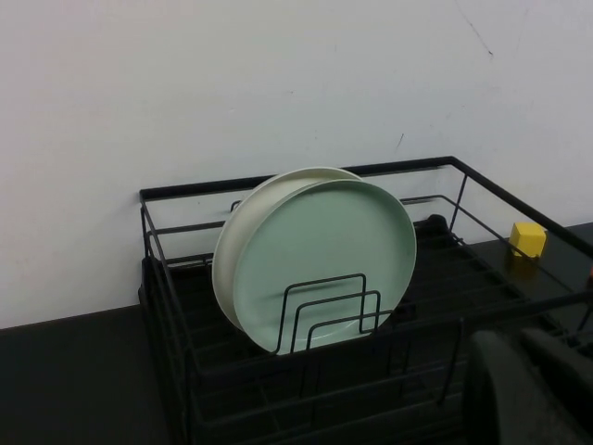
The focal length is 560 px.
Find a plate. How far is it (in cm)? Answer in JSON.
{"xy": [325, 247], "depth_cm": 56.5}
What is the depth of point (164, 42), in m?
0.566
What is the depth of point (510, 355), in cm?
9.7
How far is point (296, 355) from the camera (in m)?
0.422
